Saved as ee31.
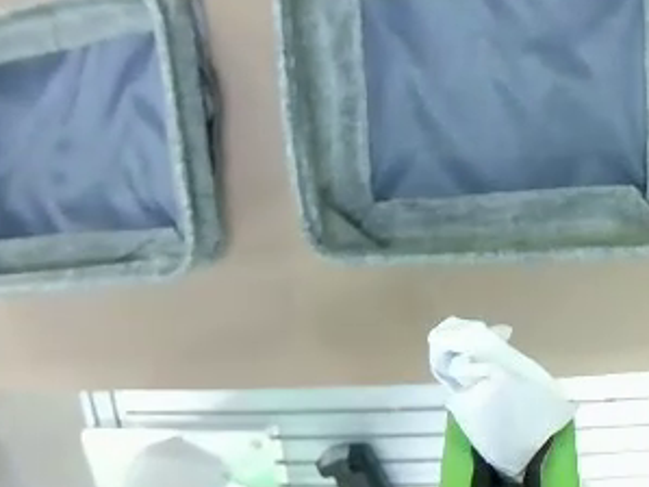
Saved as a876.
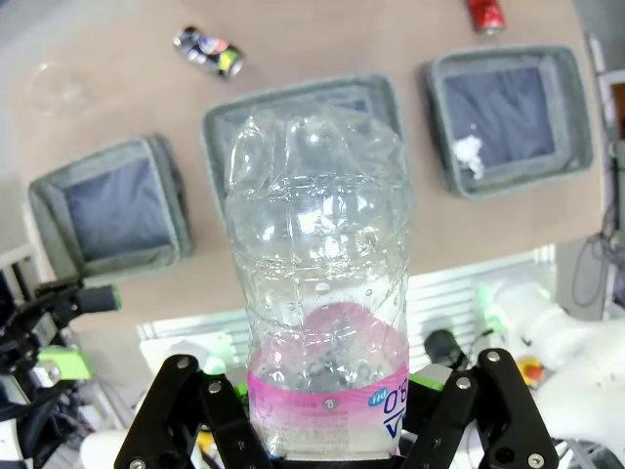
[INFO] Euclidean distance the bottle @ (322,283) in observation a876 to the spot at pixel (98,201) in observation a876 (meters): 0.648
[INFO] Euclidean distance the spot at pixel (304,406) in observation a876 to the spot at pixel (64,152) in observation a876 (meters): 0.720
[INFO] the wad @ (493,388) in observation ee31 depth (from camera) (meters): 0.134
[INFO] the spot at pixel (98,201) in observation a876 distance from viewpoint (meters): 0.591
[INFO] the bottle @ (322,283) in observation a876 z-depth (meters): 0.093
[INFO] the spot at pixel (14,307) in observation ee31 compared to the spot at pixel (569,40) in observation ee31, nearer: spot at pixel (569,40) in observation ee31
